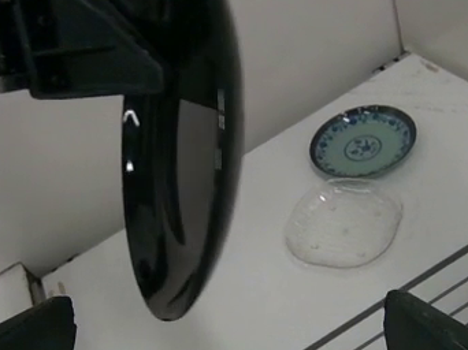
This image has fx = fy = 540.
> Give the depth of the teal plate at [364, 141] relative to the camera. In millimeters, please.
775 mm
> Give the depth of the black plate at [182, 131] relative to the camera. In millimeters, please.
244 mm
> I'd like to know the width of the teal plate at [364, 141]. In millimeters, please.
146 mm
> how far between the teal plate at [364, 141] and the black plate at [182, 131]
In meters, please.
0.572 m
